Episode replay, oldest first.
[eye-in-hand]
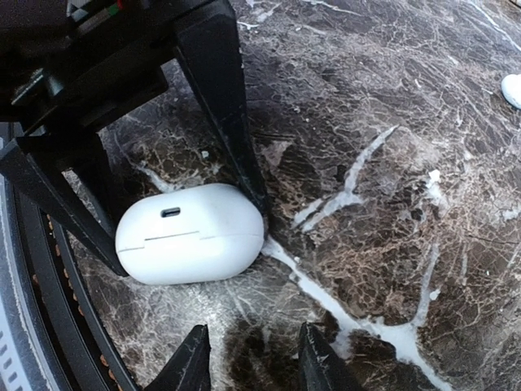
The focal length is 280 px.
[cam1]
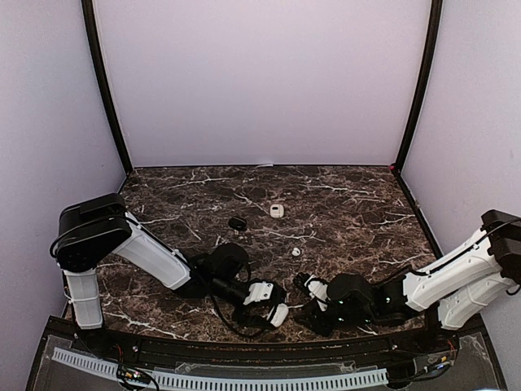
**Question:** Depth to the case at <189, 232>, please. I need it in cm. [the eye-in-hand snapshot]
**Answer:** 10.2

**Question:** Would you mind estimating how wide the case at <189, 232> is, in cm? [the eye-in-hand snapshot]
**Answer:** 3.8

